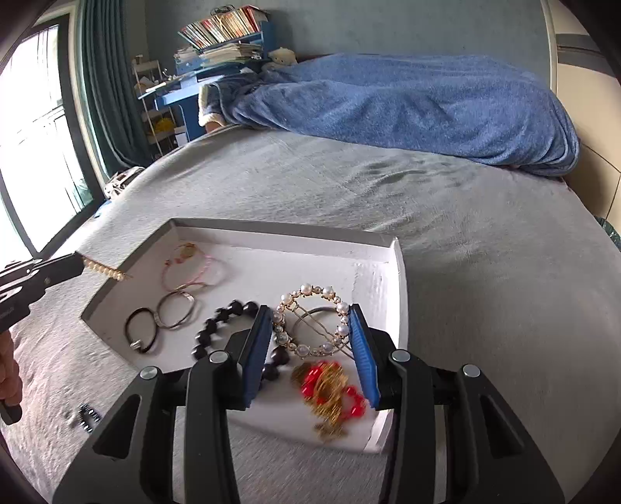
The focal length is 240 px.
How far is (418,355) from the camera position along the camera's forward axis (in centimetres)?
16.2

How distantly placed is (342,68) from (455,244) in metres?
0.87

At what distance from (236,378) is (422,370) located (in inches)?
2.44

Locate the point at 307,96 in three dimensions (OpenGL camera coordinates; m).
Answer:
(0.001, 0.531, -0.680)

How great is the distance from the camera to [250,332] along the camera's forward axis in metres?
0.09

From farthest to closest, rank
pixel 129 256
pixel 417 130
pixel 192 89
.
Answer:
pixel 192 89, pixel 417 130, pixel 129 256

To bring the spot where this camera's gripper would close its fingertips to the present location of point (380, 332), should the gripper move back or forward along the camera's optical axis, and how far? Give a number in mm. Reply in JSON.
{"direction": "back", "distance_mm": 35}

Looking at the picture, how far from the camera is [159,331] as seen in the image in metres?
0.19

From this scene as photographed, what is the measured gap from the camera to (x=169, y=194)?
436mm

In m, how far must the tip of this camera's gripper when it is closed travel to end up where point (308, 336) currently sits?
0.06

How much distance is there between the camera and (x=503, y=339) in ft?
0.50

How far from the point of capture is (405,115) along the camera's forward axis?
1.855ft

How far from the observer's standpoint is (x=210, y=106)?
717 millimetres

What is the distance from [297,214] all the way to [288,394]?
238mm

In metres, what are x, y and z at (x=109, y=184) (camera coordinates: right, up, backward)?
(-1.402, 0.490, -1.198)

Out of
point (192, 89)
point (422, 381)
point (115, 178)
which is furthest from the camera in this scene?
point (115, 178)

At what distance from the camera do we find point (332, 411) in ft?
0.43

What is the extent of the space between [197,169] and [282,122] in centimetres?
36.2

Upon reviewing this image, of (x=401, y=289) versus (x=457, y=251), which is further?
(x=457, y=251)

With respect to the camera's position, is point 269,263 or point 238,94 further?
point 238,94

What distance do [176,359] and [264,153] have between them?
52.3 cm

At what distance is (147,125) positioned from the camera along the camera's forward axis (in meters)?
1.45

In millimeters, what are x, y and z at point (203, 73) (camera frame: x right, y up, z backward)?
(-572, 991, -940)

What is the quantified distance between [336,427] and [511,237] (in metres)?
0.34

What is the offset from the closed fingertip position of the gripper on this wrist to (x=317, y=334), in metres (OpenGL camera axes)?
(0.007, -0.028, -0.055)

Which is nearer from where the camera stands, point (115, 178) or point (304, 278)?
point (304, 278)

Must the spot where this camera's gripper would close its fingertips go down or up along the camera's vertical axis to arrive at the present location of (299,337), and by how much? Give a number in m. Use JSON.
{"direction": "down", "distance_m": 0.030}
